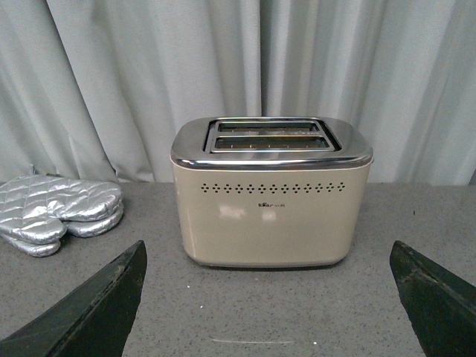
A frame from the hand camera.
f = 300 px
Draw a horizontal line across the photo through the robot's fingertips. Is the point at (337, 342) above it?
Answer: No
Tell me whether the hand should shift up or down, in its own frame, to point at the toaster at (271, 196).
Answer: Down
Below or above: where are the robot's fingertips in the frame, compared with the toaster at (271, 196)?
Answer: Below
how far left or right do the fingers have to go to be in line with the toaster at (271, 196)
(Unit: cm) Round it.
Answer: 3 centimeters to the right
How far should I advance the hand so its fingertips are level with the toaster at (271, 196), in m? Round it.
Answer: Roughly 0.22 meters
